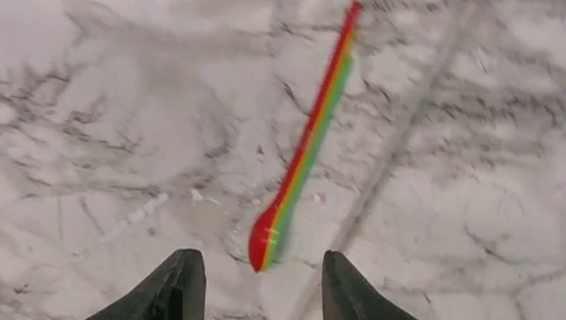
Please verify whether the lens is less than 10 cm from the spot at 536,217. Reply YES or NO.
NO
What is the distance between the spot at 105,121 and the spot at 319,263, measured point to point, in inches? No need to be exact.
6
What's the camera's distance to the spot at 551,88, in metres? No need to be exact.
0.24
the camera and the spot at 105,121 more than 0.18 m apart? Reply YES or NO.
YES
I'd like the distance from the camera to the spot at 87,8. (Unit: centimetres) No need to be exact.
30
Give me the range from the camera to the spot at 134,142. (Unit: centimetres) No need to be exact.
31
